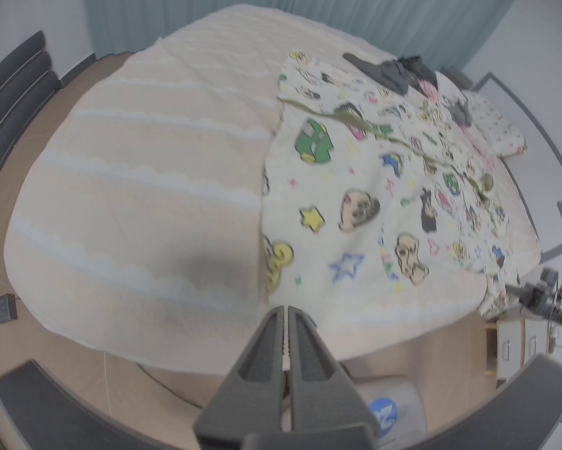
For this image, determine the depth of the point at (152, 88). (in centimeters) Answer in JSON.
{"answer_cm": 17.4}
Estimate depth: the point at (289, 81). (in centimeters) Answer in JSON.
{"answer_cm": 23.7}
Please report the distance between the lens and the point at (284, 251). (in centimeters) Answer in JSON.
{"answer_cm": 13.1}
